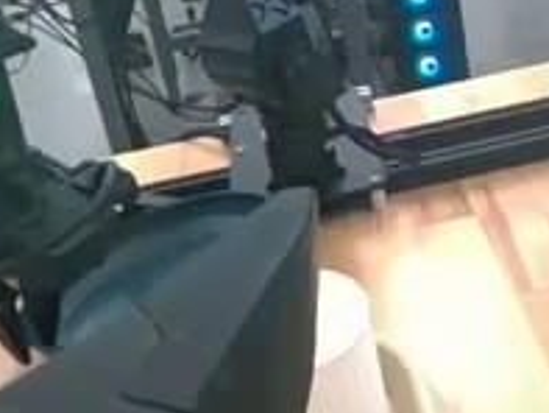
From where the picture was taken, the point at (411, 347) is about 23 in away.
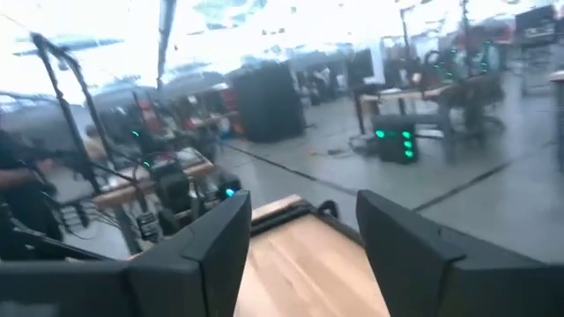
From where the picture was taken, the point at (498, 160) is about 125 in away.
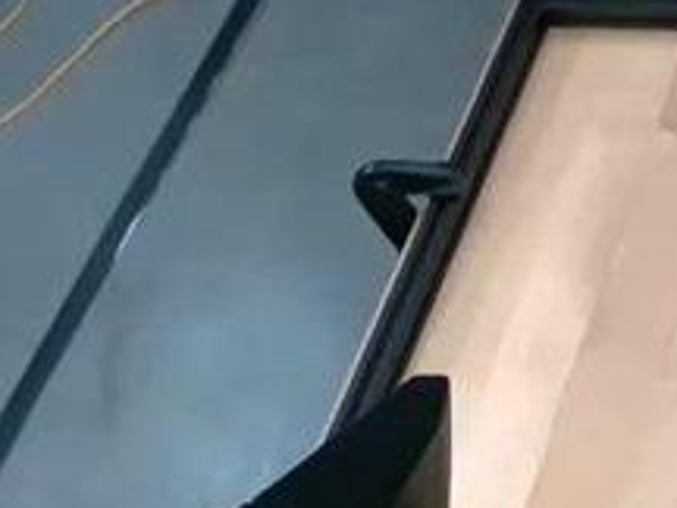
From where the picture was taken, the point at (289, 58) is about 93 in away.
